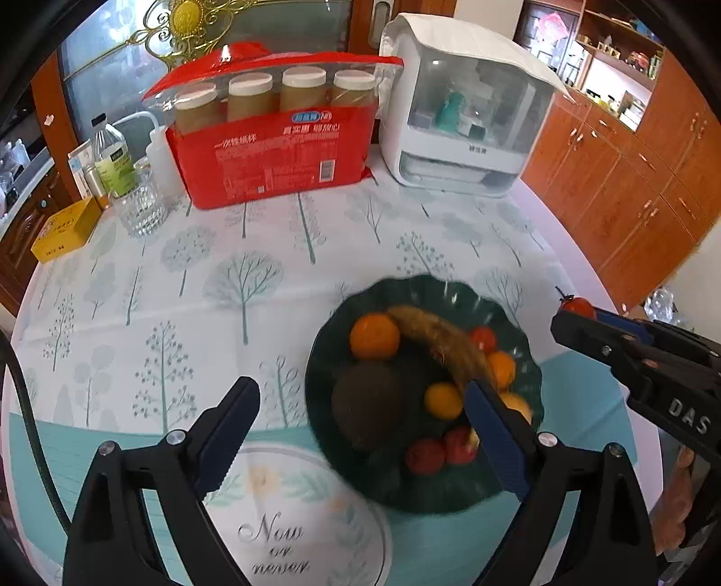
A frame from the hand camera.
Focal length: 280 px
[request] pixel (x=157, y=469) or pixel (x=522, y=397) nearer to camera
[reply] pixel (x=157, y=469)
[request] How far off is pixel (x=503, y=125) from whoever took this picture in inches?
[reply] around 13.1in
[request] Would you say pixel (x=145, y=180) or pixel (x=492, y=477) is farther from the camera?
[reply] pixel (x=145, y=180)
